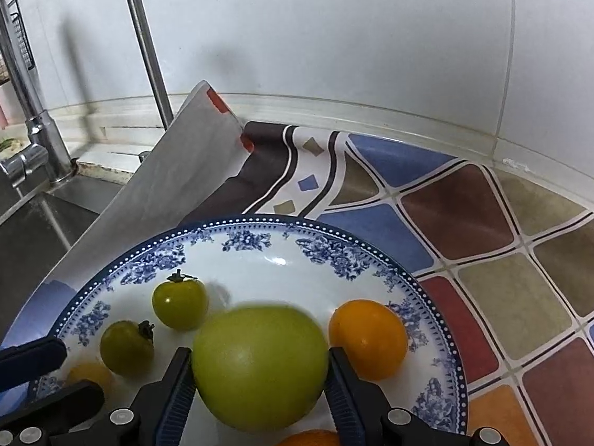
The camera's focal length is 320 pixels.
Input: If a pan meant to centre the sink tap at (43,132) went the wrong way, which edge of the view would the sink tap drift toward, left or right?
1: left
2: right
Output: 1
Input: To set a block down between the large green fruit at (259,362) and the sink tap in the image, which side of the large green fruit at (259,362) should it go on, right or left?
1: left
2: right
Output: 1
